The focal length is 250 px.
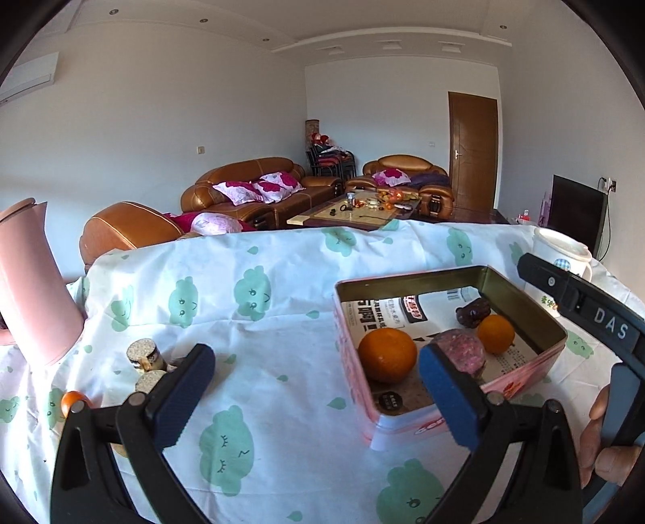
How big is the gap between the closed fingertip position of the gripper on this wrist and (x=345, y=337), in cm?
5.1

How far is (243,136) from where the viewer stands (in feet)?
9.40

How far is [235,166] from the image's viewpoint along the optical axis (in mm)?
2663

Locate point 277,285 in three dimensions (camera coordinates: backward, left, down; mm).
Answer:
(-282, 44, 11)

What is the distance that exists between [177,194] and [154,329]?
2.56 meters

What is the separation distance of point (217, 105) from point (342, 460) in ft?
11.09

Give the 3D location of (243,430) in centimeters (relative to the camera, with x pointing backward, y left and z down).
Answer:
(-14.7, 5.2, 11.1)

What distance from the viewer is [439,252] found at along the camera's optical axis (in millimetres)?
303

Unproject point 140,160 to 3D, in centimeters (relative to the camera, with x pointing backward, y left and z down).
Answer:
(-174.5, 169.1, -111.4)

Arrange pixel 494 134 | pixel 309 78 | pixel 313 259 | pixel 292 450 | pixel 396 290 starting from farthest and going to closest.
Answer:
pixel 309 78, pixel 494 134, pixel 313 259, pixel 396 290, pixel 292 450

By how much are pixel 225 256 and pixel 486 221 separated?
4080mm

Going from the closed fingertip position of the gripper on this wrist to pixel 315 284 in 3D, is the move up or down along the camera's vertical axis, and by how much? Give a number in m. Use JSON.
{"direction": "up", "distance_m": 0.024}

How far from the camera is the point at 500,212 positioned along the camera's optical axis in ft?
10.73

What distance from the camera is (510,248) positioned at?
11.85 inches

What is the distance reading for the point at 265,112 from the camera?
121.35 inches

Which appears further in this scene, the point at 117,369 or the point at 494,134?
the point at 494,134

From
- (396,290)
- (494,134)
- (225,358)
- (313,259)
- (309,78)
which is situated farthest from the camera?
(309,78)

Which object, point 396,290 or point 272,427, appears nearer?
point 272,427

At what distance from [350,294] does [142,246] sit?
3.416ft

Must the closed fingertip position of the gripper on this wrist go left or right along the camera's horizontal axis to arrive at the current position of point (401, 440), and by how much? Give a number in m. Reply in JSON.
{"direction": "right", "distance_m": 0.055}

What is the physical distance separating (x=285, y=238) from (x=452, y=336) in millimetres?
223

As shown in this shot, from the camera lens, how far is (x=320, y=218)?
170.2 cm

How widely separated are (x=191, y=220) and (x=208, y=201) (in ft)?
3.58

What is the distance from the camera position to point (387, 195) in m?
2.07

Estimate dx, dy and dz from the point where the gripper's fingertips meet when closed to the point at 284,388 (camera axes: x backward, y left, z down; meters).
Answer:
(-0.052, 0.024, 0.056)

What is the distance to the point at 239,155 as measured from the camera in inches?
113.86

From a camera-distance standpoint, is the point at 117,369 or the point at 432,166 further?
the point at 432,166
